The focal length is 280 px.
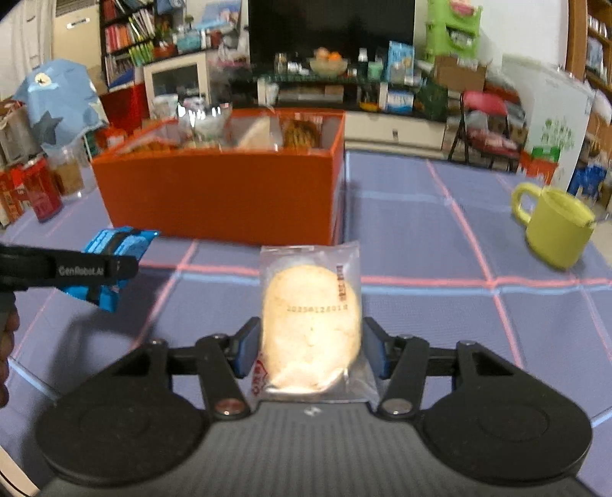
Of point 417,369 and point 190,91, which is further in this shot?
point 190,91

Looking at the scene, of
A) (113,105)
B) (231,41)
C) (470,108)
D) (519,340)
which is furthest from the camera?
(231,41)

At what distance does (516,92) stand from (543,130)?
0.285m

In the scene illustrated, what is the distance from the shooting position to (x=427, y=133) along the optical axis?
4.551 ft

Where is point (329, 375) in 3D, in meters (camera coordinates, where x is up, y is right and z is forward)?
(-0.056, 0.006, 0.124)

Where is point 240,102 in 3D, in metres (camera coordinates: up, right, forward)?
(0.911, -0.449, 1.497)

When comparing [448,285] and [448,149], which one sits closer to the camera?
[448,285]

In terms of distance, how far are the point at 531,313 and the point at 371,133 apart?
141.4 cm

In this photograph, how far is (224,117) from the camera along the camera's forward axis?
13.07 inches

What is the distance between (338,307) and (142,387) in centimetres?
10.7

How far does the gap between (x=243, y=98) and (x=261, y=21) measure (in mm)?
548

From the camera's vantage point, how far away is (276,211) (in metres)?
0.260

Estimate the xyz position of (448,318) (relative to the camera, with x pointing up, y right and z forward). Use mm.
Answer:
(-54, 113, 220)

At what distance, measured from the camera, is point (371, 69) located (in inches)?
51.38

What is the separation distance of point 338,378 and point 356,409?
0.072 metres

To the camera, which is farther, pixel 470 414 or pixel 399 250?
pixel 399 250

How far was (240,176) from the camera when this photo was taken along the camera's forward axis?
0.239 m

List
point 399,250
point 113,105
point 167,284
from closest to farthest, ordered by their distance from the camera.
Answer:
point 167,284
point 399,250
point 113,105

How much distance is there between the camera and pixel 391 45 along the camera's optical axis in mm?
1208

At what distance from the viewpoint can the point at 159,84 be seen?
143.4cm

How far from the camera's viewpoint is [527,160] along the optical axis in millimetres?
1273

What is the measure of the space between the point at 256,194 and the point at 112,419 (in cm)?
22.6

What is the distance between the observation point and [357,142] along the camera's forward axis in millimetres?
1479
